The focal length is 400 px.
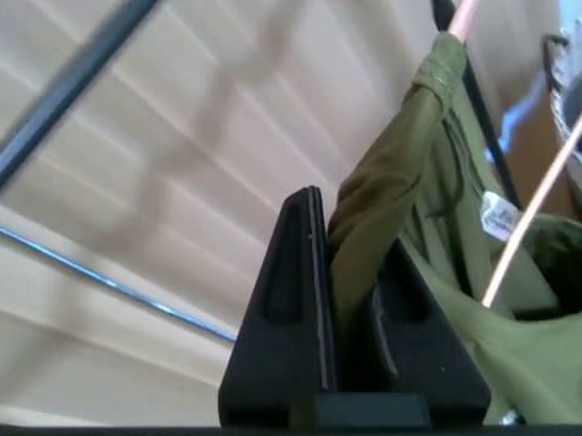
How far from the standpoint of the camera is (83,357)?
0.617m

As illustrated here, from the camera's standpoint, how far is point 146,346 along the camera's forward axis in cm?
66.9

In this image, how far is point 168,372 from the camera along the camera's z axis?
2.361ft

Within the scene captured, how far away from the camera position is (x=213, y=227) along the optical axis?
0.682 m

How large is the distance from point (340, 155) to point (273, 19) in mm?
296

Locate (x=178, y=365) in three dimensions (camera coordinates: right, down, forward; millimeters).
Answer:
(-204, 266, 724)

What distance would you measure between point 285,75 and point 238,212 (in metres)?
0.245

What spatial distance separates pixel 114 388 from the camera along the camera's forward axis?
67.4 centimetres

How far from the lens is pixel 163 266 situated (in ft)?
2.133

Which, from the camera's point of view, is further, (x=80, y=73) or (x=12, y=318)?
(x=12, y=318)

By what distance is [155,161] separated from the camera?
58.4 cm

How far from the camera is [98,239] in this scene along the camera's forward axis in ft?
1.877

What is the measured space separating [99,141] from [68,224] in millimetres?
121

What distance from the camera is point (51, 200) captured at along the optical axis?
522mm

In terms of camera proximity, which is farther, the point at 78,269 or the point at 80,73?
the point at 78,269

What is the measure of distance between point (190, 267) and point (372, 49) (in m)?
0.541

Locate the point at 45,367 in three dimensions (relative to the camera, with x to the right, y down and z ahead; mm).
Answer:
(-363, 221, 592)

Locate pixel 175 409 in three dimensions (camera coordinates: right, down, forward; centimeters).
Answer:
(-22.2, 37.0, 77.1)

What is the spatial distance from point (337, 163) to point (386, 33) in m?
0.273

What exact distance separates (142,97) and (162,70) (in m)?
0.045

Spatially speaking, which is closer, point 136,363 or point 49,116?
point 49,116
